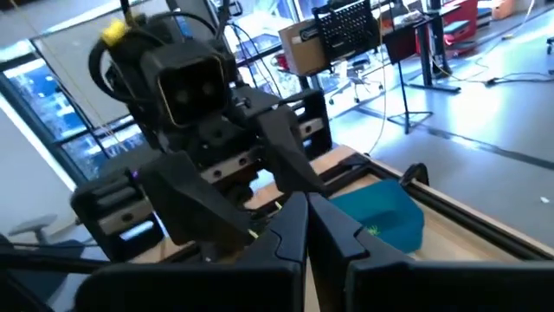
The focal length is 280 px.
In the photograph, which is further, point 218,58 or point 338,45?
point 338,45

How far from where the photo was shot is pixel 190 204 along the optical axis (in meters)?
0.160

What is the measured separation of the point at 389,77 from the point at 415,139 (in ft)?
4.654

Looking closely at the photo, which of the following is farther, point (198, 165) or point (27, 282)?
point (27, 282)

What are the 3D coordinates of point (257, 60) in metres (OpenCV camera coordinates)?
(-0.292, -1.114, 3.270)

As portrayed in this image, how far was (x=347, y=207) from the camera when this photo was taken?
1.787 feet

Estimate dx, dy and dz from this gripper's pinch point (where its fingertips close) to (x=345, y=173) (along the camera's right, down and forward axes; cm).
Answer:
(14.4, 2.5, 58.0)

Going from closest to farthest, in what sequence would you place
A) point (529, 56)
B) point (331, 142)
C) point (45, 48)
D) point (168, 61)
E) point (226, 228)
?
point (226, 228)
point (168, 61)
point (331, 142)
point (45, 48)
point (529, 56)

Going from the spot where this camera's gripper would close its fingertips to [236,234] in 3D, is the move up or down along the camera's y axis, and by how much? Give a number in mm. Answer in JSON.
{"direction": "down", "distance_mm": 20}

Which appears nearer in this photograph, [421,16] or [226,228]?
[226,228]

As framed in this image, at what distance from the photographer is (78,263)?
0.505 meters

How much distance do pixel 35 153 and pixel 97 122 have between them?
72.5 cm

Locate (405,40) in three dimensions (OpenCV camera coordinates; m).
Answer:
(1.134, -1.066, 2.576)

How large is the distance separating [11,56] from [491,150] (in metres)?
4.128

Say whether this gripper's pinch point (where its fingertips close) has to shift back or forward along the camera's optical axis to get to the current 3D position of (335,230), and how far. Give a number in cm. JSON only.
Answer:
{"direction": "back", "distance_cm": 3.6}

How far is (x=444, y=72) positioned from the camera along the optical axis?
317.1 cm

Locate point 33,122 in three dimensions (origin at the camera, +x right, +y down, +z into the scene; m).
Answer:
(-2.551, -0.340, 2.841)

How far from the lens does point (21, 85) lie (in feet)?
8.983

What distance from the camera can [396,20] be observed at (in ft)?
8.136

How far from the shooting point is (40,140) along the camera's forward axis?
2878 mm

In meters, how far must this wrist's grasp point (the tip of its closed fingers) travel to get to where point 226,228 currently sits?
0.055

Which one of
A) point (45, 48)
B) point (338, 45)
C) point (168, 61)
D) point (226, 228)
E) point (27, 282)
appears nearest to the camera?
point (226, 228)

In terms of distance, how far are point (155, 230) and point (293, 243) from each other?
0.158 m

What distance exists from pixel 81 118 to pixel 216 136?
11.053ft

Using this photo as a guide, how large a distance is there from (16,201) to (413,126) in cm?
387.2

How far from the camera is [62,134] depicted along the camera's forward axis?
2996 mm

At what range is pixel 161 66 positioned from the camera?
0.176 metres
